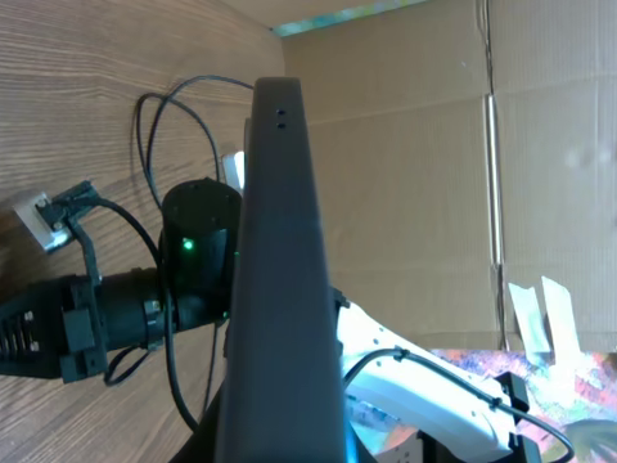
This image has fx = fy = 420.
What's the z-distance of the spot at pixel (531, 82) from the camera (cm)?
around 89.2 centimetres
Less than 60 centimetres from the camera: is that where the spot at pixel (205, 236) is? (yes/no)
yes
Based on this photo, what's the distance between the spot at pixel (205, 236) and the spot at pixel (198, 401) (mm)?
around 208 millimetres
